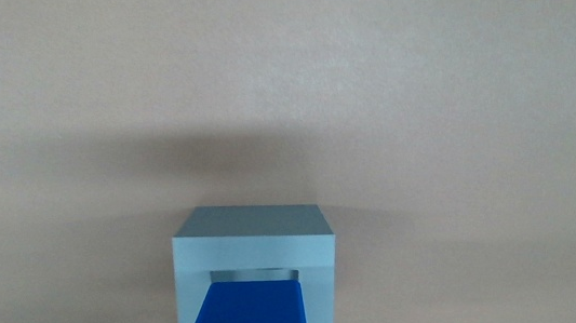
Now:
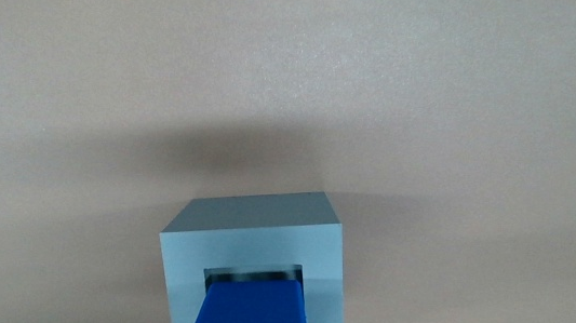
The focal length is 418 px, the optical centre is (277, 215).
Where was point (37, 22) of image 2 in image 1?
[60, 39]
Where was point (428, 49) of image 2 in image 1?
[414, 81]
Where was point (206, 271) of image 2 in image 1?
[212, 274]
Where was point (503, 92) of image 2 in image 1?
[478, 122]
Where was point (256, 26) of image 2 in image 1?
[262, 53]
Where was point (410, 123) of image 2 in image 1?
[396, 146]
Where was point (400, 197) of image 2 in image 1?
[385, 212]
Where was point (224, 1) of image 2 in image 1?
[233, 29]
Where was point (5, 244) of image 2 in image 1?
[16, 243]
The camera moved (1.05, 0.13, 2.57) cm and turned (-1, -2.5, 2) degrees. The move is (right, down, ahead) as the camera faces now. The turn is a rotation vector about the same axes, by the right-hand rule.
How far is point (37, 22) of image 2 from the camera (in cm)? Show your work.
In image 1: (60, 39)
Lens distortion: small
Corrected for the turn = (60, 39) rotated by (1, 2.5, -2) degrees = (75, 42)
Disparity in x = 75 - 37 = 38 px
Pixels from centre = 75 - 277 = -202 px
Depth = (focal length * move right - pixels from centre * move ahead) / disparity = (418 * 1.05 - (-202) * 2.57) / 38 = (438.9 - (-519.14)) / 38 = 958.04 / 38 = 25.2 cm
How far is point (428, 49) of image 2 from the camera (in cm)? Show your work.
In image 1: (414, 81)
Lens distortion: small
Corrected for the turn = (414, 81) rotated by (1, 2.5, -2) degrees = (430, 66)
Disparity in y = 66 - 49 = 17 px
Pixels from centre = 66 - 215 = -149 px
Depth = (focal length * move down - pixels from centre * move ahead) / disparity = (418 * 0.13 - (-149) * 2.57) / 17 = (54.34 - (-382.93)) / 17 = 437.27 / 17 = 25.7 cm
